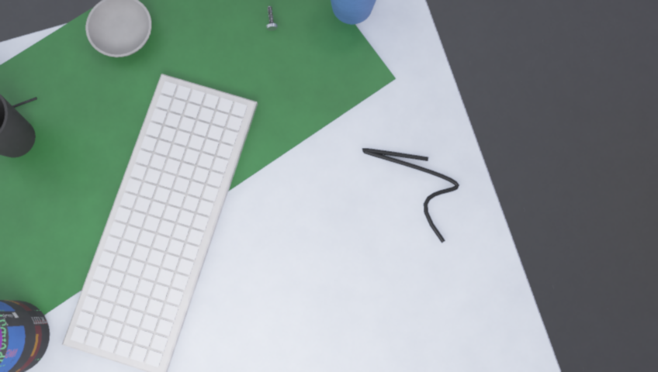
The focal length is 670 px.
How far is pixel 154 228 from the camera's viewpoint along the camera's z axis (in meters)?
0.821

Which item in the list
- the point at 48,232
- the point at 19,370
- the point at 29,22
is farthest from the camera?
the point at 29,22

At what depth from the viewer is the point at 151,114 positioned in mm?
851

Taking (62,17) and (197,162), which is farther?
(62,17)

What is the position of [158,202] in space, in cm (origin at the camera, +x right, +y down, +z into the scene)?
(-21.2, 2.1, 83.0)

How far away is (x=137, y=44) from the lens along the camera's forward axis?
87.6 cm

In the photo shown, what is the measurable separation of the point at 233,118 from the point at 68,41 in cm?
25.0

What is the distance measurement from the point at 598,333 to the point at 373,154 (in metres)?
1.088

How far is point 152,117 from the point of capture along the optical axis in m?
0.847

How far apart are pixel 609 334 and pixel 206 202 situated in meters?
1.237

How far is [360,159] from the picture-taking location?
859 mm

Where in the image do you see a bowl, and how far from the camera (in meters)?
[119,27], 0.882 meters

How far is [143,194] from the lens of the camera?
0.829 meters

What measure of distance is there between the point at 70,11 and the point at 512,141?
4.043 feet

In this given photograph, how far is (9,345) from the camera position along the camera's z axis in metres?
0.705

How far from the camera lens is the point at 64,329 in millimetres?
818

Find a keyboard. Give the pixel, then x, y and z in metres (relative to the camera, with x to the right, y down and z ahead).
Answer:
(161,225), at (-0.207, 0.049, 0.822)

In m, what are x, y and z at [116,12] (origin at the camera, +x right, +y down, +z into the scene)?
(-0.283, -0.230, 0.884)

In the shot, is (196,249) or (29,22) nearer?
(196,249)
